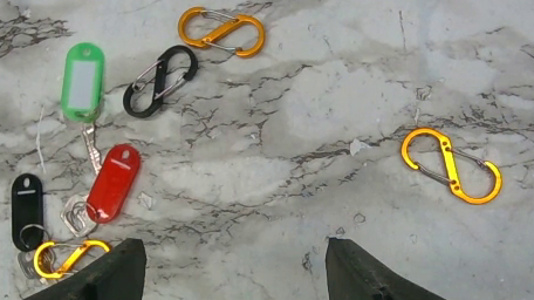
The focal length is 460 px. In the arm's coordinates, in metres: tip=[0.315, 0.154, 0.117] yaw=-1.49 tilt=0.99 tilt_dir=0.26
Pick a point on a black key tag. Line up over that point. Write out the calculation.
Black key tag: at (28, 232)
Spot straight below the gripper: (290, 239)
Gap right in the picture ≈ -0.161 m
Gap up in the picture ≈ 0.005 m
Picture right, in the arm's axes = (cos(yaw), sin(yaw)) = (cos(-1.49), sin(-1.49)) = (0.081, -0.997)
Picture up, in the arm's axes = (-sin(yaw), cos(yaw)) = (0.997, 0.081)
Move = gap right * picture right + gap up * picture up = -0.161 * (0.081, -0.997) + 0.005 * (0.997, 0.081) = (-0.008, 0.161) m
Goal = tip + move = (0.315, 0.154) + (-0.008, 0.161) = (0.307, 0.315) m
Length of the move = sqrt((-0.008)^2 + 0.161^2) = 0.161 m
Lined up before the move (within 0.02 m)? 0.161 >= 0.02, so no
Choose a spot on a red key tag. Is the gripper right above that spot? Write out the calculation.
Red key tag: at (111, 185)
Spot straight below the gripper: (290, 239)
Gap right in the picture ≈ -0.103 m
Gap up in the picture ≈ 0.031 m
Picture right, in the arm's axes = (cos(yaw), sin(yaw)) = (cos(-1.49), sin(-1.49)) = (0.081, -0.997)
Picture up, in the arm's axes = (-sin(yaw), cos(yaw)) = (0.997, 0.081)
Move = gap right * picture right + gap up * picture up = -0.103 * (0.081, -0.997) + 0.031 * (0.997, 0.081) = (0.023, 0.105) m
Goal = tip + move = (0.315, 0.154) + (0.023, 0.105) = (0.338, 0.259) m
Length of the move = sqrt(0.023^2 + 0.105^2) = 0.107 m
Lined up (within 0.02 m)? 0.107 >= 0.02, so no
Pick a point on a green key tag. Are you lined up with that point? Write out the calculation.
Green key tag: at (81, 89)
Spot straight below the gripper: (290, 239)
Gap right in the picture ≈ -0.122 m
Gap up in the picture ≈ 0.089 m
Picture right, in the arm's axes = (cos(yaw), sin(yaw)) = (cos(-1.49), sin(-1.49)) = (0.081, -0.997)
Picture up, in the arm's axes = (-sin(yaw), cos(yaw)) = (0.997, 0.081)
Move = gap right * picture right + gap up * picture up = -0.122 * (0.081, -0.997) + 0.089 * (0.997, 0.081) = (0.079, 0.129) m
Goal = tip + move = (0.315, 0.154) + (0.079, 0.129) = (0.394, 0.283) m
Length of the move = sqrt(0.079^2 + 0.129^2) = 0.151 m
Lined up (within 0.02 m)? 0.151 >= 0.02, so no
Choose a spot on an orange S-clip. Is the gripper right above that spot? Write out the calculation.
Orange S-clip: at (445, 142)
Spot straight below the gripper: (290, 239)
Gap right in the picture ≈ 0.080 m
Gap up in the picture ≈ 0.048 m
Picture right, in the arm's axes = (cos(yaw), sin(yaw)) = (cos(-1.49), sin(-1.49)) = (0.081, -0.997)
Picture up, in the arm's axes = (-sin(yaw), cos(yaw)) = (0.997, 0.081)
Move = gap right * picture right + gap up * picture up = 0.080 * (0.081, -0.997) + 0.048 * (0.997, 0.081) = (0.054, -0.076) m
Goal = tip + move = (0.315, 0.154) + (0.054, -0.076) = (0.369, 0.078) m
Length of the move = sqrt(0.054^2 + (-0.076)^2) = 0.093 m
Lined up (within 0.02 m)? 0.093 >= 0.02, so no
